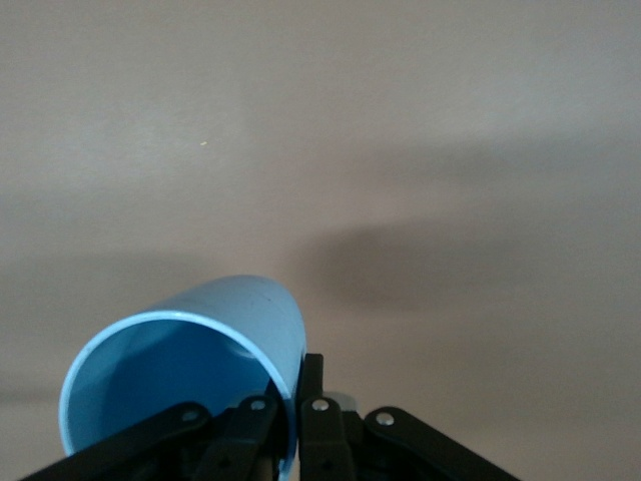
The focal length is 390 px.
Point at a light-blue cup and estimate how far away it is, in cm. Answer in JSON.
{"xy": [210, 346], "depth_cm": 20.4}
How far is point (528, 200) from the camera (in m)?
0.338
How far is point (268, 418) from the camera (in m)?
0.114
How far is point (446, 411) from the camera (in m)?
0.382
